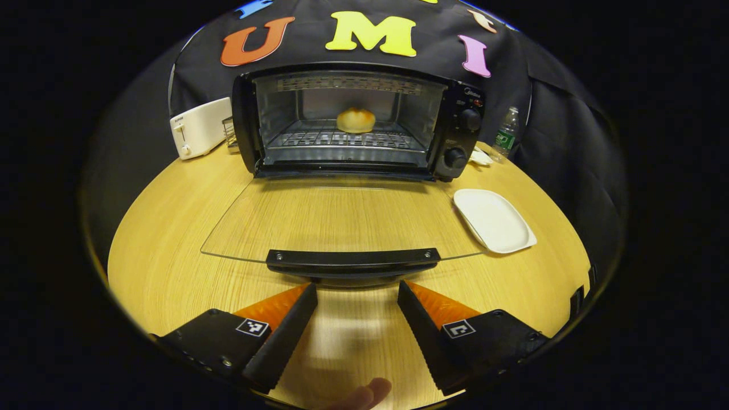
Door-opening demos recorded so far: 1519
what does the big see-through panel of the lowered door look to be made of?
It looks like glass.
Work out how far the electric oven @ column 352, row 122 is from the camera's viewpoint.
about 10.3 inches
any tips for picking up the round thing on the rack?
Grip gently, avoid squashing it.
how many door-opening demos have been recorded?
1519 door-opening demos have been recorded so far.
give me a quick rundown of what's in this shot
A gripper faces an open black toaster oven with a bread-like item inside, on a wooden-looking table with a white plate, a white appliance and a bottle nearby.
